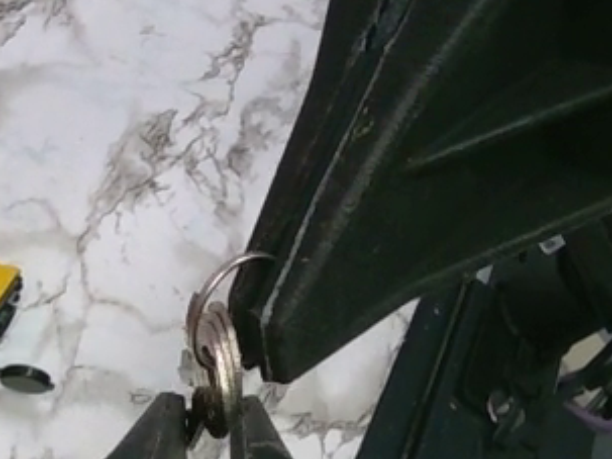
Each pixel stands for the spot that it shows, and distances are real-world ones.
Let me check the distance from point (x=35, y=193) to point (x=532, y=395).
It's about 0.352 m.
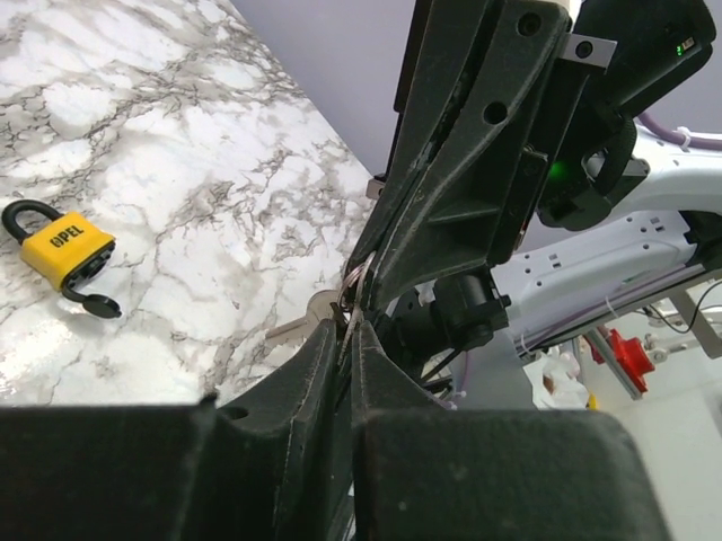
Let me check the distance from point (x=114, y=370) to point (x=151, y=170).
It's about 0.199 m.
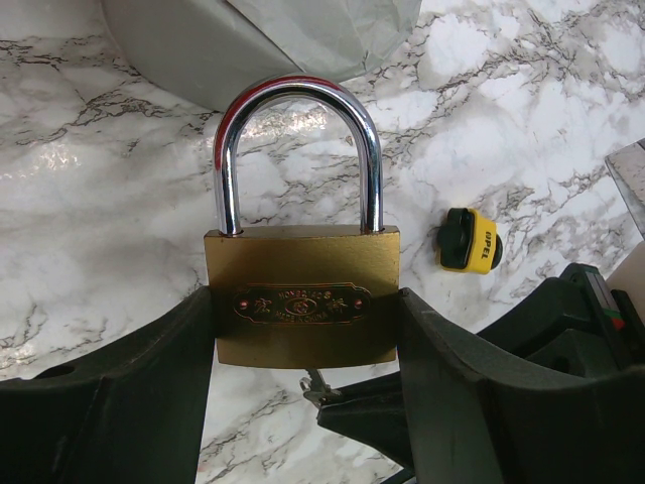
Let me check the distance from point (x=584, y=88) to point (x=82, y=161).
It's about 0.437 m.
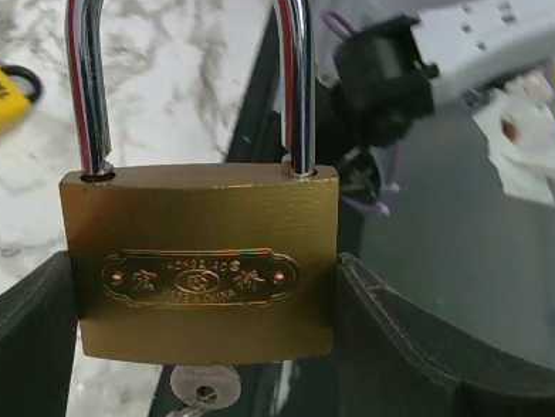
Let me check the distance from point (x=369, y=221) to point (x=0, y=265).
It's about 0.356 m.
